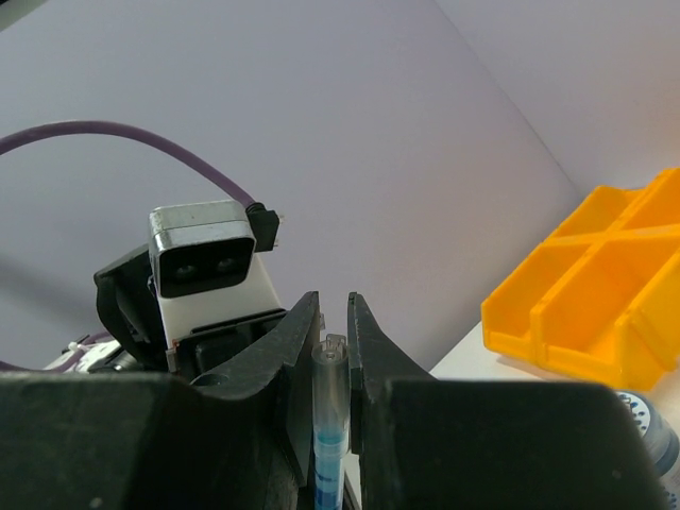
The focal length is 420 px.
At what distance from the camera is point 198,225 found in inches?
7.14

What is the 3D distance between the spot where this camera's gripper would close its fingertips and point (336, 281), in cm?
59.6

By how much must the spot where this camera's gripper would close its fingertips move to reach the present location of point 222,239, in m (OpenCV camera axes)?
(-0.049, -0.024, 0.032)

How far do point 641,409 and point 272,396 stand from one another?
34.9 cm

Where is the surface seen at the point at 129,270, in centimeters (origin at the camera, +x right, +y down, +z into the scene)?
(-12.7, 1.1, 23.9)

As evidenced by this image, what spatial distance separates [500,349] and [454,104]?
0.496 metres

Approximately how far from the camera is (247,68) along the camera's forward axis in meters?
0.713

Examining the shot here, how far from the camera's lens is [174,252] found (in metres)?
0.176

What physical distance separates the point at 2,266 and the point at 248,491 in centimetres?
74.4

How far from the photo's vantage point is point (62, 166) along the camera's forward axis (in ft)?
2.084

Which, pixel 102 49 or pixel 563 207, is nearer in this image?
pixel 102 49

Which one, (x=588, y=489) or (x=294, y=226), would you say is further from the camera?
(x=294, y=226)

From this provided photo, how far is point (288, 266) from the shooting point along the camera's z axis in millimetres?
724

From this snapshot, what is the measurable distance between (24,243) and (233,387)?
72.4cm

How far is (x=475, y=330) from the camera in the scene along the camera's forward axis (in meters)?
0.687

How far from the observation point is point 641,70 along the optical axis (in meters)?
0.577

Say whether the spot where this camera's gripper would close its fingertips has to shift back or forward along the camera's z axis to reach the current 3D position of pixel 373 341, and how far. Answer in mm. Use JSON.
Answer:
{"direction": "back", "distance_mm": 49}

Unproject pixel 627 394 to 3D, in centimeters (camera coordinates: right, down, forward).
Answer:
(21.6, 11.1, 32.1)

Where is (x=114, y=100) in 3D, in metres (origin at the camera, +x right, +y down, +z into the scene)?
(-0.375, -0.241, 0.658)

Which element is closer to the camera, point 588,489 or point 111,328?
point 588,489

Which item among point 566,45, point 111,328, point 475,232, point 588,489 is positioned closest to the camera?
point 588,489

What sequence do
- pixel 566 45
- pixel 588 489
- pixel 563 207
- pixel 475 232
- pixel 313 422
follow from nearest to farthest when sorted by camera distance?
pixel 588 489 → pixel 313 422 → pixel 566 45 → pixel 475 232 → pixel 563 207

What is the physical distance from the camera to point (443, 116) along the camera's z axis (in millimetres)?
807

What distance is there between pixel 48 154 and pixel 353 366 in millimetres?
735

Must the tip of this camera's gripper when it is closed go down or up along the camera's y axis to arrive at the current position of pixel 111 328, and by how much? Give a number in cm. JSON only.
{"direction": "down", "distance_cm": 2.6}

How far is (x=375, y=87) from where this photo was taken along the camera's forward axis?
774 millimetres

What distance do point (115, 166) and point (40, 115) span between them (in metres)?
0.127
